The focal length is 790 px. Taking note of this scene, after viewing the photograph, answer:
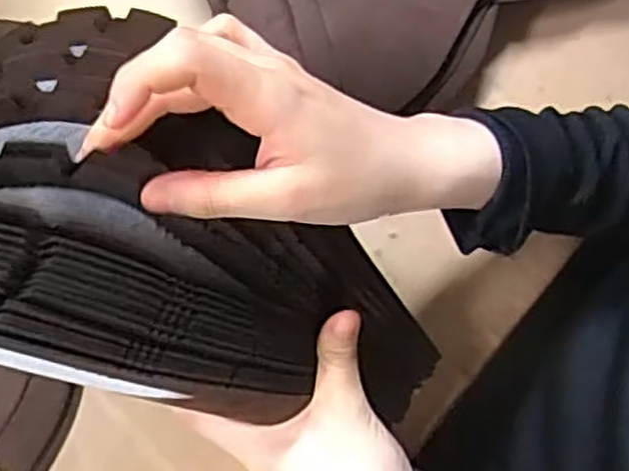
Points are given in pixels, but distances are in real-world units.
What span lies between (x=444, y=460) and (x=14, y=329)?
0.32 metres

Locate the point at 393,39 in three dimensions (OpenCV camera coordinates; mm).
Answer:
(47, -118, 466)

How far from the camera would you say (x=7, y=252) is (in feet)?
0.91

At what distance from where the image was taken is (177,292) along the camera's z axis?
1.039 feet

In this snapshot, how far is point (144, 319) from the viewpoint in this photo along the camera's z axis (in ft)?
1.00

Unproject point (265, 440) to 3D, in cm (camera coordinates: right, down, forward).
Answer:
(-2.4, 9.8, 39.2)

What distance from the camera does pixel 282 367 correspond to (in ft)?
1.20

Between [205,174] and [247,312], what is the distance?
6.8 cm

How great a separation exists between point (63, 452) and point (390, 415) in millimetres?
180

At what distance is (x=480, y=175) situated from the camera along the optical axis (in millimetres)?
355

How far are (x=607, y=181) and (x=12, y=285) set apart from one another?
0.904ft

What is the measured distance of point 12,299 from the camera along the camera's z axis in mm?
279

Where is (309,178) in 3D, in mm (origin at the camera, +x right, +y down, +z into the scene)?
(-2, -23, 313)

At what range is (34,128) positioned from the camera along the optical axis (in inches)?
12.30

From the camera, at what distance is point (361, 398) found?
1.250 ft

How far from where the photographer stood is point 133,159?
0.31 meters

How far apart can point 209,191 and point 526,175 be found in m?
0.15
